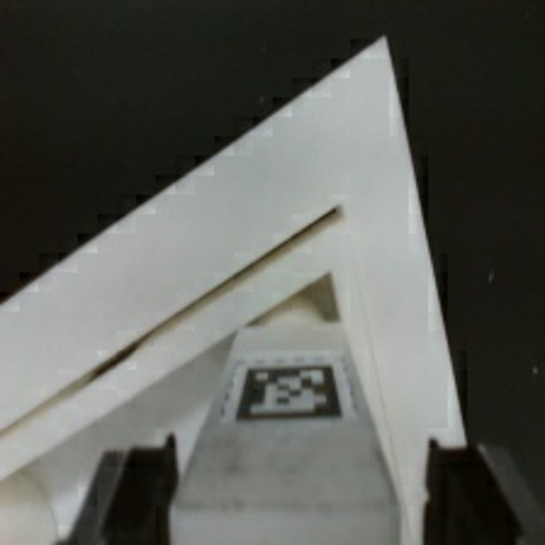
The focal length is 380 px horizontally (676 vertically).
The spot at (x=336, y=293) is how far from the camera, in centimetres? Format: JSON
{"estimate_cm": 11.0}

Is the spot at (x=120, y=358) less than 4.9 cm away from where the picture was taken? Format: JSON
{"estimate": false}

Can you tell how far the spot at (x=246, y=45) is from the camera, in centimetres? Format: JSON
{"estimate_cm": 13.6}

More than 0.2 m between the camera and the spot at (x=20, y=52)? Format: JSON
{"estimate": false}

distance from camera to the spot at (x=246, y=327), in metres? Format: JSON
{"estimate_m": 0.113}

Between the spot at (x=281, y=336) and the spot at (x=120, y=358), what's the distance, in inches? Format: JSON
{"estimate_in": 2.0}

